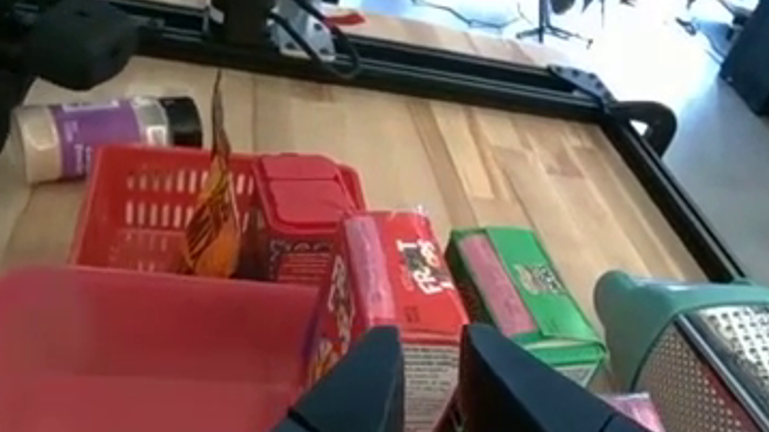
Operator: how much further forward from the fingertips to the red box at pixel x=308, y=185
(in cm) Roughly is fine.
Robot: 25 centimeters.
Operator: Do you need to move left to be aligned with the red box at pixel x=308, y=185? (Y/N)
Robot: Y.
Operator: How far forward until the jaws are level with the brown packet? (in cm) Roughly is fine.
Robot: 24 centimeters.
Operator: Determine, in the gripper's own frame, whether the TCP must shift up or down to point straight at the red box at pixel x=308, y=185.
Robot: Down.
